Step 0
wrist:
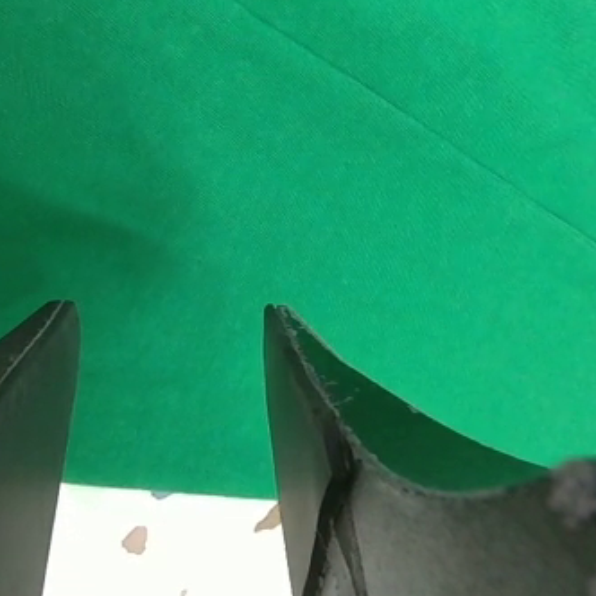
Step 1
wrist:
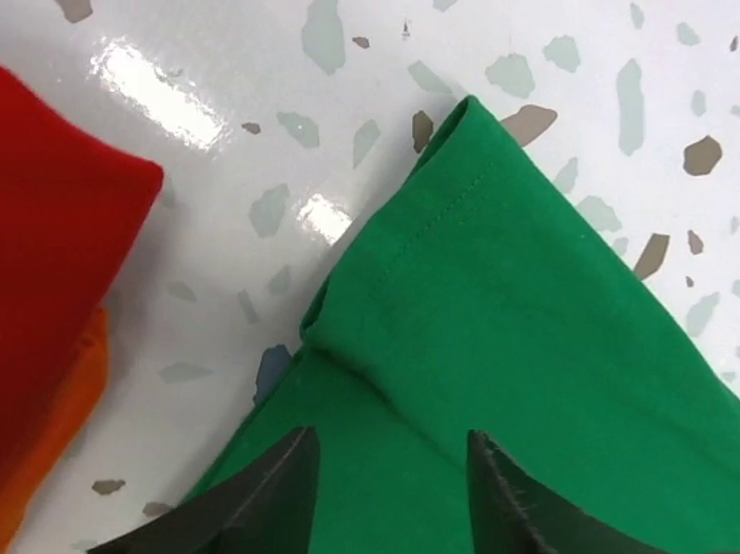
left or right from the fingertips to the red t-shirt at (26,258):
Left
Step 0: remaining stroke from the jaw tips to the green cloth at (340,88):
66 mm
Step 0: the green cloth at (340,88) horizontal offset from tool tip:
44 mm to the right
